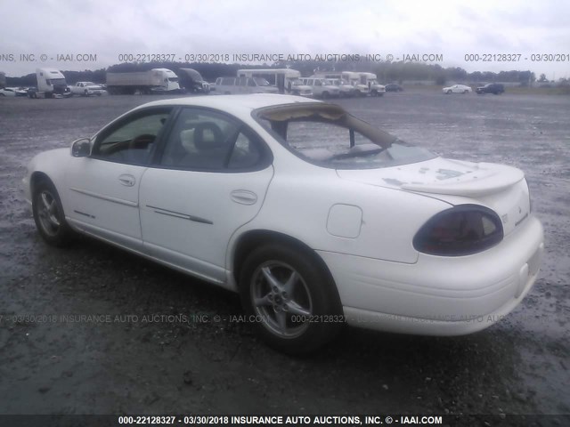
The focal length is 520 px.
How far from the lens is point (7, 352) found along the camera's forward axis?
3088 mm

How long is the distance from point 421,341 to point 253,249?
1.20 meters

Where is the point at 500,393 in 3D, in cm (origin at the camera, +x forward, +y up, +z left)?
(272, -94, -112)

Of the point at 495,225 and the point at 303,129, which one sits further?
the point at 303,129

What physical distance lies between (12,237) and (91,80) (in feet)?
140

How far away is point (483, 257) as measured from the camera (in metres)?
2.63

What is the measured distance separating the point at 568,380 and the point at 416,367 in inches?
31.7

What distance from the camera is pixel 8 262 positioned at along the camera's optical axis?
448cm

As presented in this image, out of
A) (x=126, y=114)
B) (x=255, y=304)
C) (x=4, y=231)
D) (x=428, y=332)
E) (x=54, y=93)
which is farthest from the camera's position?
(x=54, y=93)

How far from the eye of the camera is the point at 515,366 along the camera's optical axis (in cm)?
296

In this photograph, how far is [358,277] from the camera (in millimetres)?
2682

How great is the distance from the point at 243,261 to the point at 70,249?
2.34 metres

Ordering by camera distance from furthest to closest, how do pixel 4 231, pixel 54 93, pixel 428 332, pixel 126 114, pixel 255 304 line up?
pixel 54 93
pixel 4 231
pixel 126 114
pixel 255 304
pixel 428 332

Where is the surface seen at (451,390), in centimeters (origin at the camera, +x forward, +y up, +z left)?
(274, -93, -88)

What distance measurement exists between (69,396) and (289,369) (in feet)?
3.80

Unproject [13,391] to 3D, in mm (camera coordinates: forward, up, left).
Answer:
(2699, -921, 1399)

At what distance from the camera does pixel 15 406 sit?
8.46 ft

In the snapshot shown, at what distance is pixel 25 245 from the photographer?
4906 mm

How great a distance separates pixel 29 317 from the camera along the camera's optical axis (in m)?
3.52

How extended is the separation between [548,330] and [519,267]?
0.90 metres

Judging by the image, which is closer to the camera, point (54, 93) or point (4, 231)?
point (4, 231)

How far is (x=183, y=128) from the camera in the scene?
12.3ft

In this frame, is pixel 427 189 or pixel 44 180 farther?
pixel 44 180
